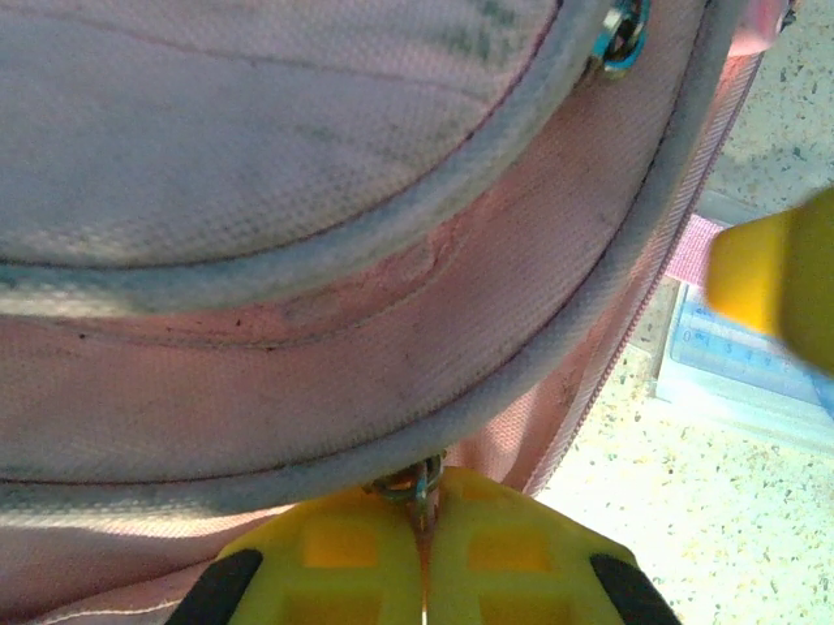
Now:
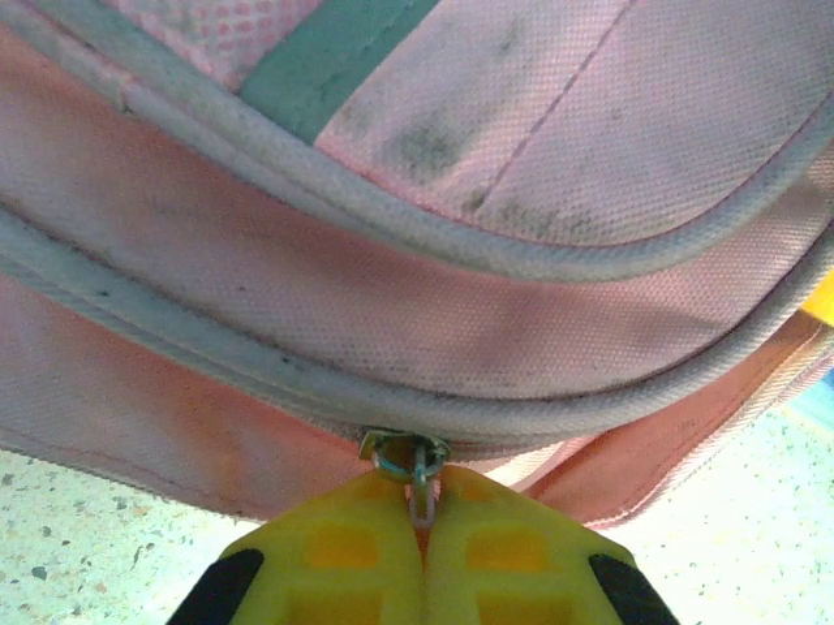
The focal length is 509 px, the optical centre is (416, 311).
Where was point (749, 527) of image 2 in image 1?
[728, 539]
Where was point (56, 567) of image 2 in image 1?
out of view
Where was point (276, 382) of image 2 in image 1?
moved
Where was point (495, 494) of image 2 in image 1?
on the gripper
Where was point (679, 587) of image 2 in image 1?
hidden
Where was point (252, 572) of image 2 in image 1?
on the gripper
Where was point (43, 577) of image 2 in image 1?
out of view
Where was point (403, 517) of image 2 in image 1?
on the gripper
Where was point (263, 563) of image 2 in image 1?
on the gripper
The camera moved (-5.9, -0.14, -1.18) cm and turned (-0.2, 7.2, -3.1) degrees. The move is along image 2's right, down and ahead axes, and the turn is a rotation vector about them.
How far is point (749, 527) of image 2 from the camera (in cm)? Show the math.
Same point in image 1: (728, 539)
Lens distortion: small
Corrected for the turn = (728, 539) rotated by (0.2, -7.2, 3.1) degrees = (634, 536)
Shift in x = 634 - 749 = -115 px
Pixels from centre = 634 - 416 = 218 px
Depth = (focal length × move right - pixels from centre × move ahead) / shift = (509 × (-5.9) - 218 × (-1.18)) / (-115) = (-3003.1 - (-257.24)) / (-115) = -2745.86 / (-115) = 23.9 cm
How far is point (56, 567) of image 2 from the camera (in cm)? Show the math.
Same point in image 1: out of view, so can't triangulate
Depth by eye ≈ 14.5 cm
